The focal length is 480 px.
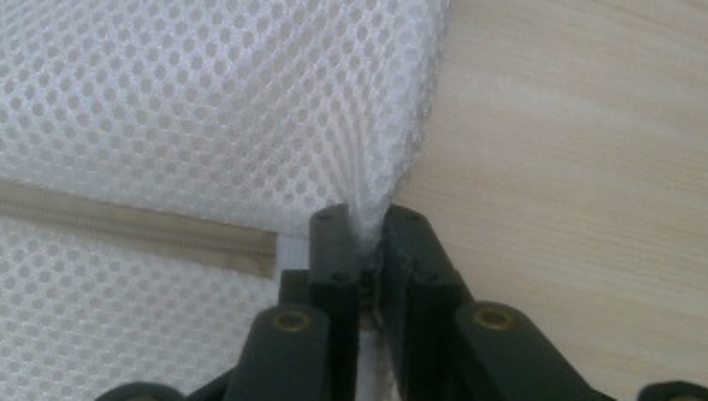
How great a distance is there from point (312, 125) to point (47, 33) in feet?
0.219

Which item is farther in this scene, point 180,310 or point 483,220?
point 483,220

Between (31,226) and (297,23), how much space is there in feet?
0.285

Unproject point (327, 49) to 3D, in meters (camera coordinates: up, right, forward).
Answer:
(0.033, -0.006, 0.105)

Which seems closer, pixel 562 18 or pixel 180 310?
pixel 180 310

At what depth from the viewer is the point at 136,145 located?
0.104 metres

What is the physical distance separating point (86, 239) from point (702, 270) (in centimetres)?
20.7

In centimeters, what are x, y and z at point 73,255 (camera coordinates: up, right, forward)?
(-1.4, -7.2, 11.7)

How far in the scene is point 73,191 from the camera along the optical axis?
0.111 meters

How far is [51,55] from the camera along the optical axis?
10.4 cm

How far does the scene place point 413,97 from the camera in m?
0.101

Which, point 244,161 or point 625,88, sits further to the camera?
point 625,88

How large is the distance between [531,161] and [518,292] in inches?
1.90

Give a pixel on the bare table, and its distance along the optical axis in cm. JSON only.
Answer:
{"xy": [612, 134], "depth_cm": 17.9}

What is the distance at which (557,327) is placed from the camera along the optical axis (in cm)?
18.0

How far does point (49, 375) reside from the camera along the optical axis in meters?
0.120

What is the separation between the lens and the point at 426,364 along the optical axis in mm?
77

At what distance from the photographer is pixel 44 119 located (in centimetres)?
10.3
